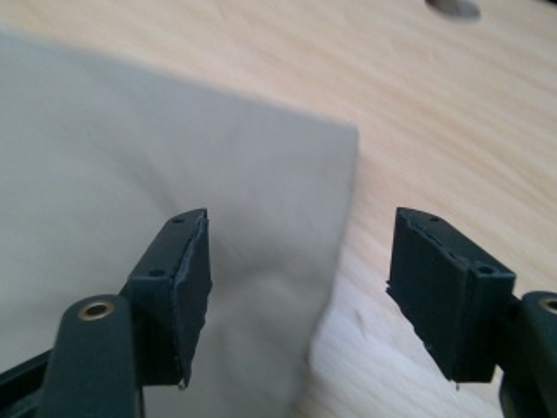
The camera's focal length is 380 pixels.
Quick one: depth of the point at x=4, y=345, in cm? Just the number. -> 12.2
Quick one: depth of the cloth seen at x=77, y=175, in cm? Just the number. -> 16.6
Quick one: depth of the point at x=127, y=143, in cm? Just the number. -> 18.1
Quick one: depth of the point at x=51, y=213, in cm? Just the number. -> 15.3
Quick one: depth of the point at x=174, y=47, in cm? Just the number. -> 23.2
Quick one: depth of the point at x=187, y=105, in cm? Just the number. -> 20.3
